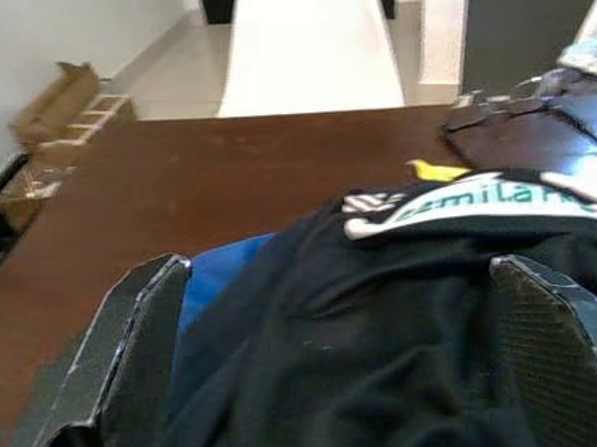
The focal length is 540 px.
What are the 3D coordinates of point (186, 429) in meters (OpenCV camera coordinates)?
(-0.041, 0.077, 0.203)

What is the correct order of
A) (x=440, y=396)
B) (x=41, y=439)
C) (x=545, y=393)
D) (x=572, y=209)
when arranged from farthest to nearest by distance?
(x=572, y=209), (x=440, y=396), (x=545, y=393), (x=41, y=439)

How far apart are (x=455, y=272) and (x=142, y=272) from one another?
157 millimetres

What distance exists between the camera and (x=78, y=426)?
67 mm

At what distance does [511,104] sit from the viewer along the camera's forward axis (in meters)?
0.641

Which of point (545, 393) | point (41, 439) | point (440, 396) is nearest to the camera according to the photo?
point (41, 439)

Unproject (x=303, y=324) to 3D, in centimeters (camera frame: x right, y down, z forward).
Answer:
(0.2, 4.2, 22.7)

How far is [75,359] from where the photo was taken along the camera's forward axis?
0.075 m

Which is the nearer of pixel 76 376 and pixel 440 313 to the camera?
pixel 76 376

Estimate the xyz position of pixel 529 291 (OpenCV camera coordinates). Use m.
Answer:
(0.042, 0.012, 0.097)

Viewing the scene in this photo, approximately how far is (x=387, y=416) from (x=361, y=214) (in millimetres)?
147

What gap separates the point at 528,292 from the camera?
0.098 m

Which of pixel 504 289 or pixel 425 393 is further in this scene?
pixel 425 393

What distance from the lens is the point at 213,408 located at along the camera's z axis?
205 millimetres

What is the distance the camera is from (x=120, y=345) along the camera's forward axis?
3.06 inches

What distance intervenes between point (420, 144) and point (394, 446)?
0.480 meters

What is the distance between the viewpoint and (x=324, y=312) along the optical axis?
23.0 centimetres

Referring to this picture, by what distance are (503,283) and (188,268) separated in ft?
0.209

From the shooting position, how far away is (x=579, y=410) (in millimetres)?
79

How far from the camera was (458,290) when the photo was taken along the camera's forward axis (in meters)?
0.215

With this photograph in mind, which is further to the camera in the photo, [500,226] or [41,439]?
[500,226]

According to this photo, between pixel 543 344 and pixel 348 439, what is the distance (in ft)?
0.301

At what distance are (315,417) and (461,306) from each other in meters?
0.072
